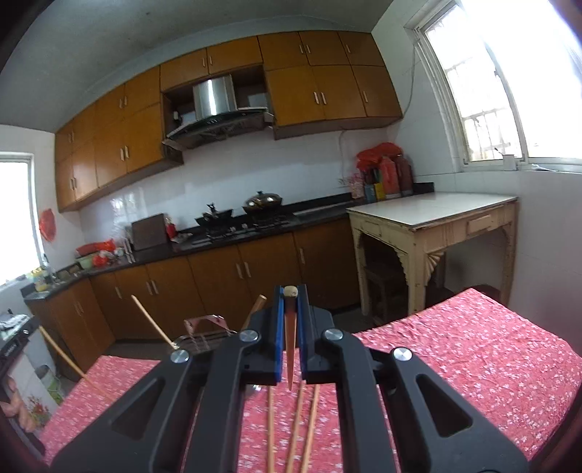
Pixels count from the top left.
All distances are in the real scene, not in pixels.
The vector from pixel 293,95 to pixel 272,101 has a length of 0.16 metres.
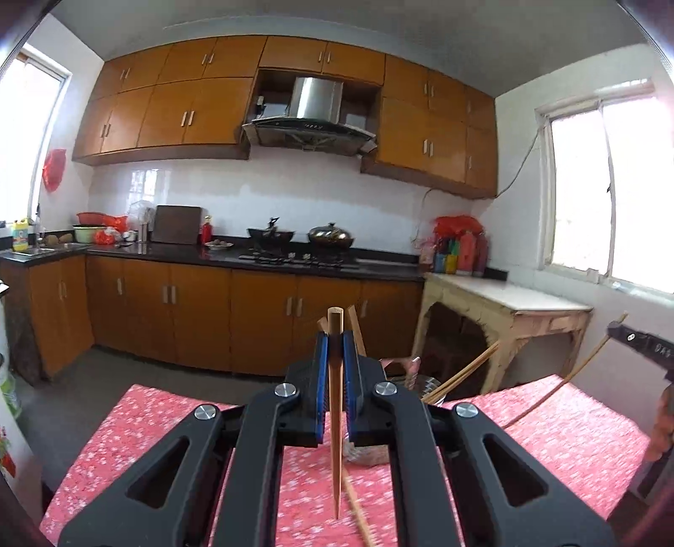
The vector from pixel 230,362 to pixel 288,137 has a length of 1.45 metres.
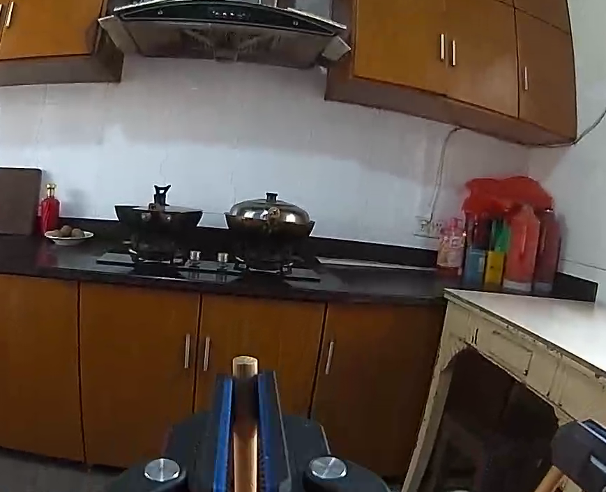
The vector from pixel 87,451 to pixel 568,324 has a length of 1.49 metres.
